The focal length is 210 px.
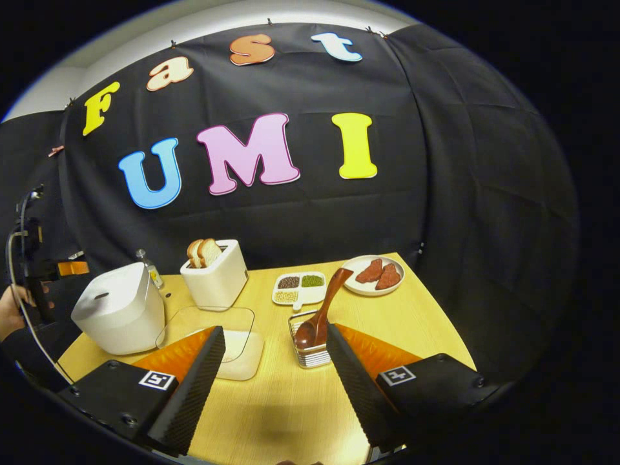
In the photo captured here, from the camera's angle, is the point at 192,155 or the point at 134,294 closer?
the point at 134,294

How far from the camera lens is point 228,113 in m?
0.616

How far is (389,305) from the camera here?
471 mm

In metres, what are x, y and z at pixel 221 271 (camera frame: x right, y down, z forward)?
(-0.237, 0.121, 0.511)

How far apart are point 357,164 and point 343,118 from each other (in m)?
0.216

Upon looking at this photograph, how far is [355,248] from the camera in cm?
87.0

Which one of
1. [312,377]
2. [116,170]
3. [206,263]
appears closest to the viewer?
[312,377]

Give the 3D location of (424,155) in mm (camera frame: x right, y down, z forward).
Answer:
(539, -391, 772)

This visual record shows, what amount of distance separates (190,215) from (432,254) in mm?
1087

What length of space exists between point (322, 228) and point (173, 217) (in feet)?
2.037

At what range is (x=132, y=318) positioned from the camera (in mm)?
288

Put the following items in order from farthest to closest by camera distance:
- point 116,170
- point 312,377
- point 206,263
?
point 116,170
point 206,263
point 312,377

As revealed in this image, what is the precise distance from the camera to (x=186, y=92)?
0.533 meters

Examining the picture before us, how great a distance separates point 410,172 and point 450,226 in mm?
312

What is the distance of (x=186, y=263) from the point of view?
51.1cm

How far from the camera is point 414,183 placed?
31.84 inches

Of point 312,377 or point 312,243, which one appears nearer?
point 312,377

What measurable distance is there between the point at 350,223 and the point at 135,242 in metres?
0.988

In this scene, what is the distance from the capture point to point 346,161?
742 millimetres

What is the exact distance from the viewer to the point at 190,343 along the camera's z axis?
0.094m

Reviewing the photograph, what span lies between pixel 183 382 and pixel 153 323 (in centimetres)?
46.6

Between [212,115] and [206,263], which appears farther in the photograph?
[212,115]

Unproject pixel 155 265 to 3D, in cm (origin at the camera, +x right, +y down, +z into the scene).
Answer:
(-72.4, 17.7, 77.0)
